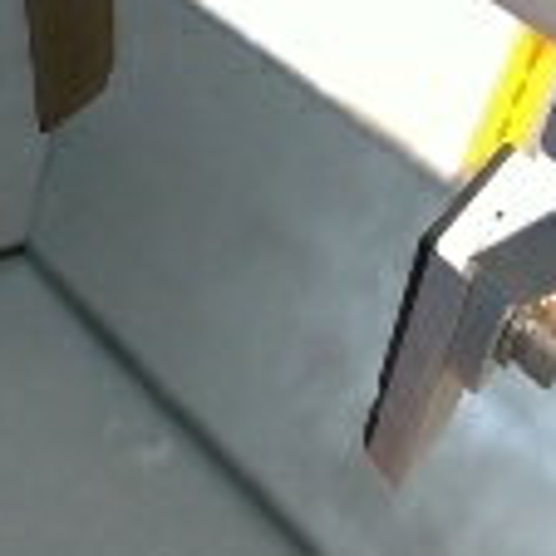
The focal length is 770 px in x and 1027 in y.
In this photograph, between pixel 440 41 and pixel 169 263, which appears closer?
pixel 169 263

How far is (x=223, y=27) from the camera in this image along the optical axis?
24.13 inches

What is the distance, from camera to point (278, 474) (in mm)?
479

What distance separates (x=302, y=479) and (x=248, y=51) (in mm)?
255

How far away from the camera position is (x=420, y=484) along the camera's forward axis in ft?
1.532

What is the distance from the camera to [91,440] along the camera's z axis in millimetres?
463

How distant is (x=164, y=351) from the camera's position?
0.520 m

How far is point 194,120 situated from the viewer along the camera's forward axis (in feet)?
1.919

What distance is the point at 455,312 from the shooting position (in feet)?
0.379

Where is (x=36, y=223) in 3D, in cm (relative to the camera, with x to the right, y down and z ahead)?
(-18.4, -3.1, 57.6)

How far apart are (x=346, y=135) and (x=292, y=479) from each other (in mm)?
191

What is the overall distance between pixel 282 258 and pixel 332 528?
0.144 meters

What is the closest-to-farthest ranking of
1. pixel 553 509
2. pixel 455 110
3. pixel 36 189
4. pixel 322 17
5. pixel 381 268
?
pixel 553 509 < pixel 381 268 < pixel 36 189 < pixel 455 110 < pixel 322 17

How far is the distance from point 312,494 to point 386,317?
0.326 feet

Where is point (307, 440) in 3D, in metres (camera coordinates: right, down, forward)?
(0.018, 0.077, 0.485)

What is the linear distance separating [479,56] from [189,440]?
0.319 meters

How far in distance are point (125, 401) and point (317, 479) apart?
0.132 metres

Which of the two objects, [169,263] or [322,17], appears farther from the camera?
[322,17]

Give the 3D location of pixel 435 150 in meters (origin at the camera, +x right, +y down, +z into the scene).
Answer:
(0.123, -0.075, 0.650)

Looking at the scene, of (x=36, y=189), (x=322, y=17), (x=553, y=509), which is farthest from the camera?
(x=322, y=17)

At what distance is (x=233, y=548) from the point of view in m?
0.447

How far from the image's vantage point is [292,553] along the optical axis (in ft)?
1.525

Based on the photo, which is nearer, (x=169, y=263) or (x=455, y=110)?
(x=169, y=263)
